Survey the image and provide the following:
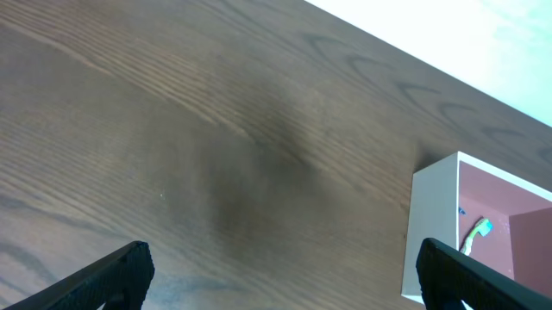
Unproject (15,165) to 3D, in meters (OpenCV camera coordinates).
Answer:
(-0.300, 0.012, 0.316)

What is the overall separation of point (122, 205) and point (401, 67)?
0.541 metres

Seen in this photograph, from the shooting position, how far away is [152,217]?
1.087 ft

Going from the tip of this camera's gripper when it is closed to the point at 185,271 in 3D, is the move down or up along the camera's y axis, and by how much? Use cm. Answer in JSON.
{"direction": "down", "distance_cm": 9.9}

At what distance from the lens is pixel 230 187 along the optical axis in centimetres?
37.1

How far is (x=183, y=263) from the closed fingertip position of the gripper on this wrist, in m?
0.266

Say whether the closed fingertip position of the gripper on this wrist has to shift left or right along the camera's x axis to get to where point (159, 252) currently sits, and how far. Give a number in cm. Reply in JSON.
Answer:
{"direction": "left", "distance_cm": 13.5}

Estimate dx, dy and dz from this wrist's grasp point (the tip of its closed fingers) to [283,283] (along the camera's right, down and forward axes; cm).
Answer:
(0.7, 12.2, 24.4)

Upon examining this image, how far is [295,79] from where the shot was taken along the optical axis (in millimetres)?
476

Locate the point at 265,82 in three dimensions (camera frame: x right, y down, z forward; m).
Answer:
(-0.021, -0.120, 0.456)

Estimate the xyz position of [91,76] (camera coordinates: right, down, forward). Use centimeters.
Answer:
(-25.8, -11.0, 38.4)

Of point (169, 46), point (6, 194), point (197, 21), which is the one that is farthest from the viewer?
point (197, 21)

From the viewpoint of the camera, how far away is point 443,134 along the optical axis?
512 millimetres

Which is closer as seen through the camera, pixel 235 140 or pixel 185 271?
pixel 185 271

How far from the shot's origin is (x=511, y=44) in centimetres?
49.9

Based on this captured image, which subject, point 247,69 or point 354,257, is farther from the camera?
point 247,69

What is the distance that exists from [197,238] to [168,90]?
0.707 ft

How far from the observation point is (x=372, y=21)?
0.554 meters

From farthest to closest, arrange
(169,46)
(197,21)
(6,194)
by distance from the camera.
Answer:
(197,21) → (169,46) → (6,194)

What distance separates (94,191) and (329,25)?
0.493m

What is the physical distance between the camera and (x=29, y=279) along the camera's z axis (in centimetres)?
27.9

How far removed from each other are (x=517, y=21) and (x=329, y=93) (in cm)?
33.7

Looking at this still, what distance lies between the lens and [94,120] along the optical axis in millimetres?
360

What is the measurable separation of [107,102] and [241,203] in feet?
0.744

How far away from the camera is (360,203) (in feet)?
1.345

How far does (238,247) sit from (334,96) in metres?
0.292
